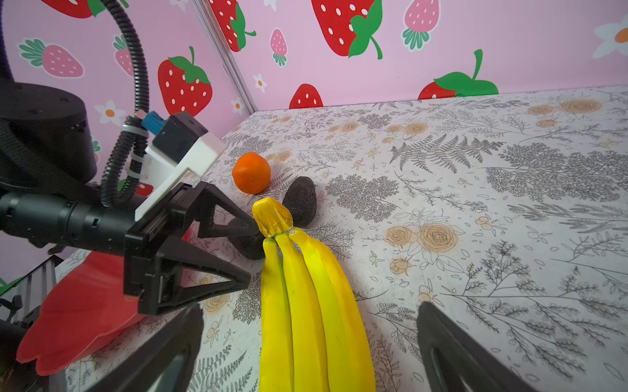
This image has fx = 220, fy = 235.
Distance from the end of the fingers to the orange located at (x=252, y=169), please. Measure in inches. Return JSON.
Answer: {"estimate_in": 13.6}
